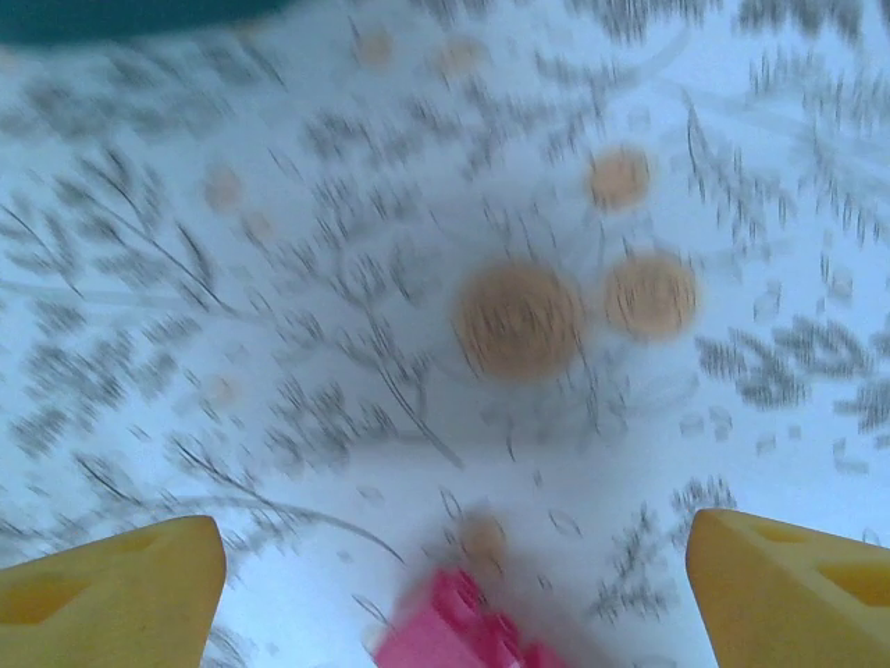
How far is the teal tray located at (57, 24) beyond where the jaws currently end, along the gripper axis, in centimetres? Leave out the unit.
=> 12.8
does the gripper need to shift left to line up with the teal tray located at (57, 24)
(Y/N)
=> Y
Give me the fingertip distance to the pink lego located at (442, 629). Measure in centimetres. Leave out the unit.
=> 7.8
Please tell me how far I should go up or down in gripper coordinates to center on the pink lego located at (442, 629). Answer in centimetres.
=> down by 7.0
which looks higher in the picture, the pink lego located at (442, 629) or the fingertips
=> the fingertips
